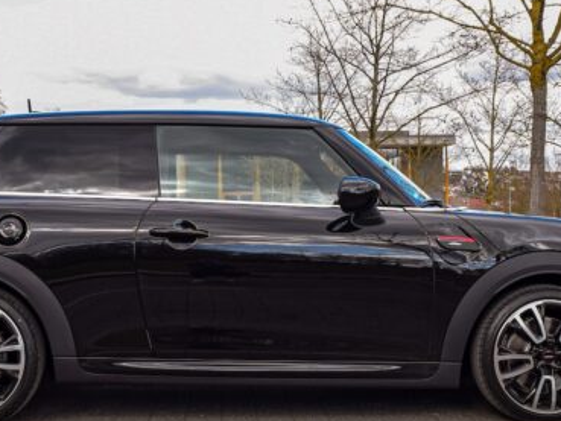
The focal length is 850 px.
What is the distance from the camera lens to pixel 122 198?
176 inches

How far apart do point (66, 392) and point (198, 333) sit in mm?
1334

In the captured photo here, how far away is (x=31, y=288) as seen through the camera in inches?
171

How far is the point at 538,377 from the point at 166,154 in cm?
228

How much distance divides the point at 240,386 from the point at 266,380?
0.72 ft

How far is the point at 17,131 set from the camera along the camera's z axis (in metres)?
4.63

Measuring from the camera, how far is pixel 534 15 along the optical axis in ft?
36.3

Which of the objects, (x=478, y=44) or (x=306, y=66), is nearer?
(x=478, y=44)

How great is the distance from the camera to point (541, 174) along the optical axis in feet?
37.2

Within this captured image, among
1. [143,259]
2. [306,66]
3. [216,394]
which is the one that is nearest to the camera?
[143,259]

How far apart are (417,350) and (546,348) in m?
0.69

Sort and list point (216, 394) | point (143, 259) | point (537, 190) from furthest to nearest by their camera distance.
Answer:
point (537, 190) > point (216, 394) > point (143, 259)

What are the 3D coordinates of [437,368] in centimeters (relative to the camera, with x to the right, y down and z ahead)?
(80, 81, 440)

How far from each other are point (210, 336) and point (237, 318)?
17cm

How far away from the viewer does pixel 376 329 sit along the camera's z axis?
4.34 m

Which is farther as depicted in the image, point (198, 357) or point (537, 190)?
point (537, 190)

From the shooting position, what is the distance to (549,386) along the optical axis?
4.46m

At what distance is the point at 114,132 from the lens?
461 cm

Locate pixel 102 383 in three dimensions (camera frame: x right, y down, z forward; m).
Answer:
(-0.93, 0.90, 4.47)

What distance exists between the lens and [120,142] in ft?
15.1

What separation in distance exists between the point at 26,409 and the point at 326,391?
5.82 feet

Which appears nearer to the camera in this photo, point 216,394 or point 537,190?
point 216,394

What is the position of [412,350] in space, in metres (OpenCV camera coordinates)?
(0.67, 0.71, 4.37)
